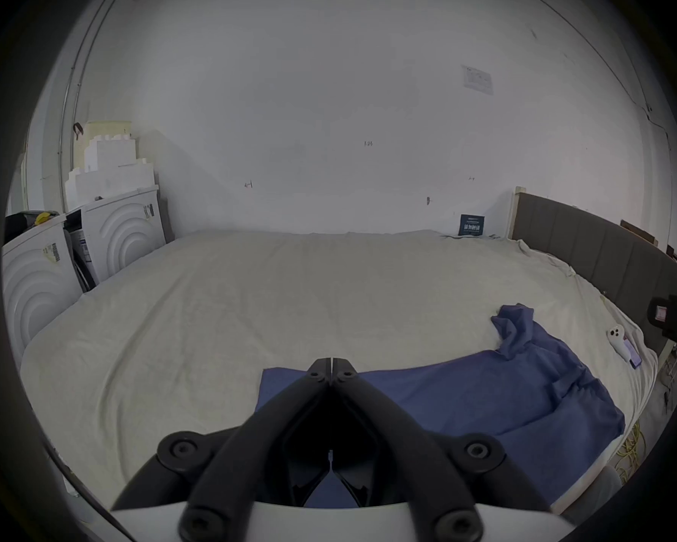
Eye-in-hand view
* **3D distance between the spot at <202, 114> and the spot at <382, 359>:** 1.423 meters
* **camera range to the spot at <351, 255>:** 0.768 meters
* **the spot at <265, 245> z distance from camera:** 0.858 meters
